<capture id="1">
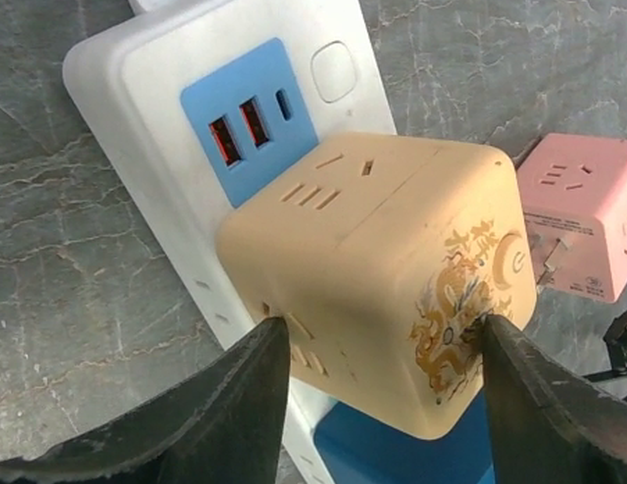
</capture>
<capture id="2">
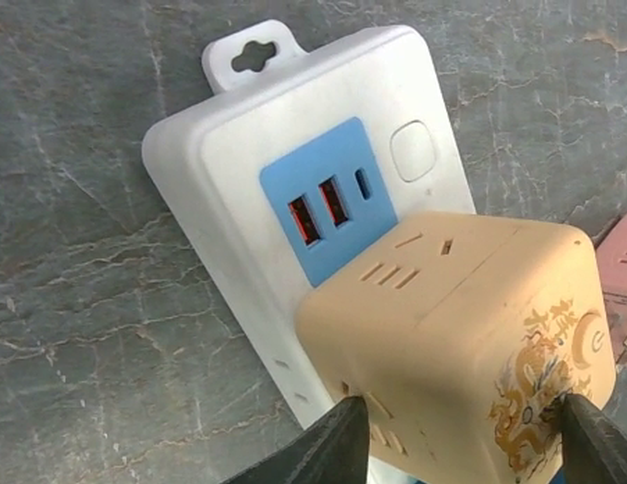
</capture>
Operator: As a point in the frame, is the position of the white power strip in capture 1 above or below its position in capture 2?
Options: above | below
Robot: above
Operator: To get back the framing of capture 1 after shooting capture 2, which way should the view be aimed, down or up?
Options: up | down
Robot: down
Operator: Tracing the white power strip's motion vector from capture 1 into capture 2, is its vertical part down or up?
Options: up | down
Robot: down
